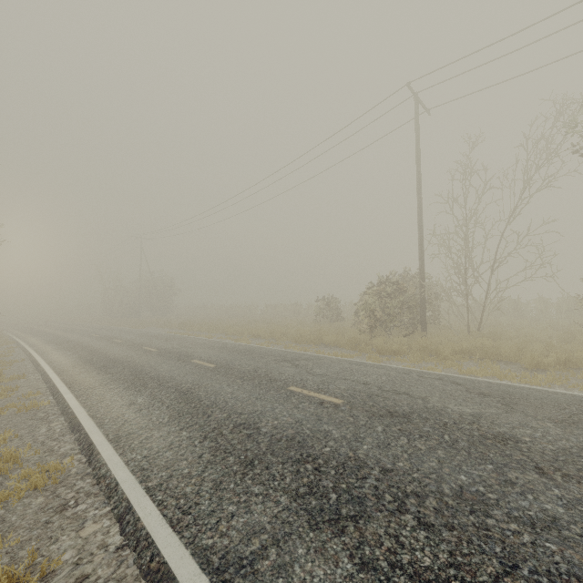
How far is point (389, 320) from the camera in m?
13.5

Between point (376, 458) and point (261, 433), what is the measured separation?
183 centimetres

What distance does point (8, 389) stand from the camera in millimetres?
8703

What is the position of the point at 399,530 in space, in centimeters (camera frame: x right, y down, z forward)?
(100, 220, 269)

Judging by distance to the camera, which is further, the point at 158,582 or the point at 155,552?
the point at 155,552

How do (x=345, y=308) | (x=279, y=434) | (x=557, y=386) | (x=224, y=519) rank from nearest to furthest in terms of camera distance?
(x=224, y=519), (x=279, y=434), (x=557, y=386), (x=345, y=308)

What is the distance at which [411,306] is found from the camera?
45.6 feet

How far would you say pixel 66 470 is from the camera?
14.2 ft

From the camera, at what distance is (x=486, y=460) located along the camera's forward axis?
3621 millimetres

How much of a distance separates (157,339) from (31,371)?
6122 millimetres

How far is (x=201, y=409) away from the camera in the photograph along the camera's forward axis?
586 centimetres

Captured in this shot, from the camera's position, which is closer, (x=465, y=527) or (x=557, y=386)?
(x=465, y=527)

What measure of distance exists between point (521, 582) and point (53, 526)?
4540 mm

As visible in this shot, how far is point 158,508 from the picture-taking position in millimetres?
3234

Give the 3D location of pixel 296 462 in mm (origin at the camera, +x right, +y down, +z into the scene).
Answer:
(66, 2258, 3854)

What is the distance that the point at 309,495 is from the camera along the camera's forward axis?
3.23 meters

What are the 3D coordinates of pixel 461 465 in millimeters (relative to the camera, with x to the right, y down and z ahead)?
(2065, 2120, 3543)

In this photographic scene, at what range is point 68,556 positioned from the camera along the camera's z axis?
287cm

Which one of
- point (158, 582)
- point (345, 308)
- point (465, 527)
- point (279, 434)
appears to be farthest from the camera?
point (345, 308)

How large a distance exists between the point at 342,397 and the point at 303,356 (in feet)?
14.9

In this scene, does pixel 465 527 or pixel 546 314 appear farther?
pixel 546 314
